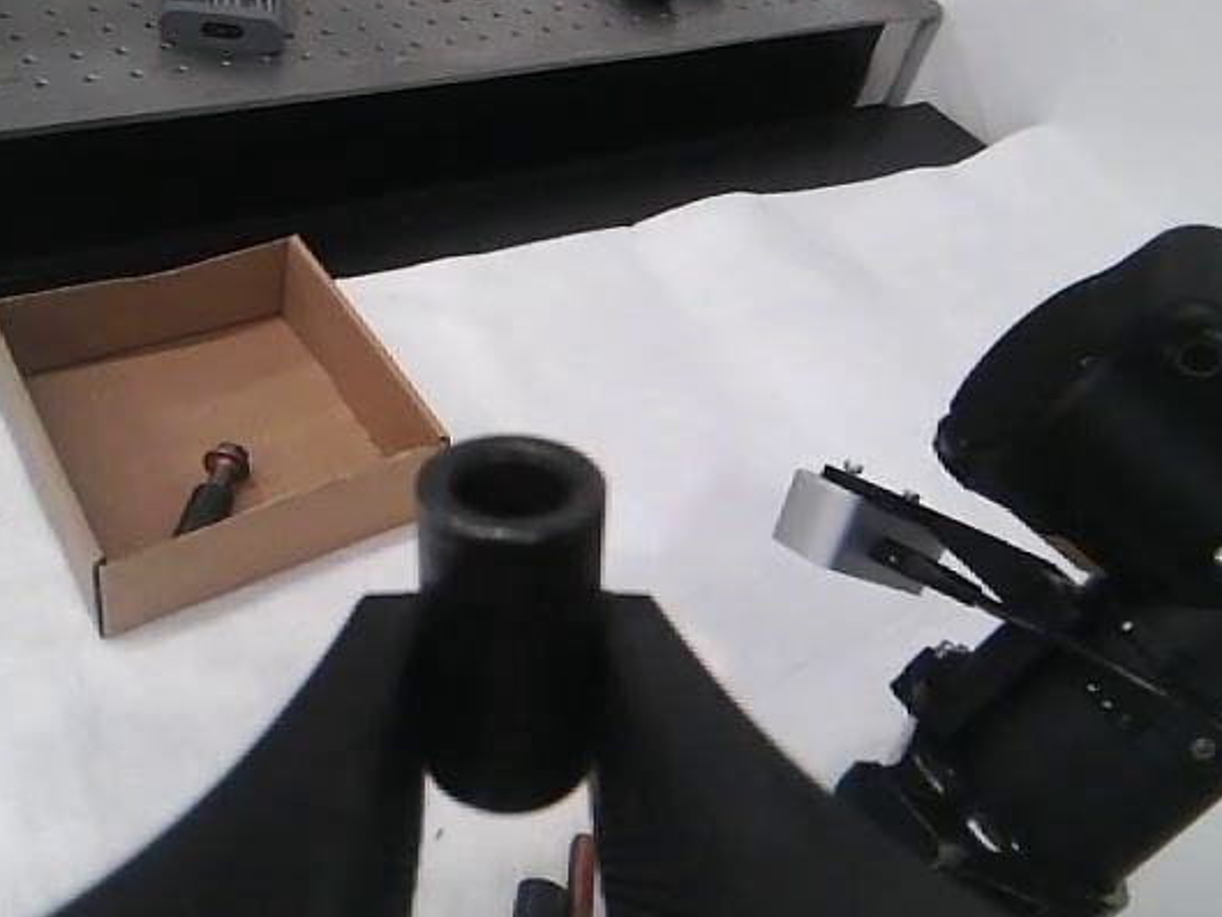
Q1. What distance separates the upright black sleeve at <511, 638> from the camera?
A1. 10.4 centimeters from the camera.

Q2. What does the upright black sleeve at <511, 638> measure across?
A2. About 1.8 centimeters across.

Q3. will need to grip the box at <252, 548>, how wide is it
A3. Maybe 15.2 centimeters.

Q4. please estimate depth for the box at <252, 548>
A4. It's about 44.8 centimeters away.

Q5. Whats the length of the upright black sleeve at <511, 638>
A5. Estimated 3.7 centimeters.

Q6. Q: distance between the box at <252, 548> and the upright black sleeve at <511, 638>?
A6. About 36.0 centimeters.

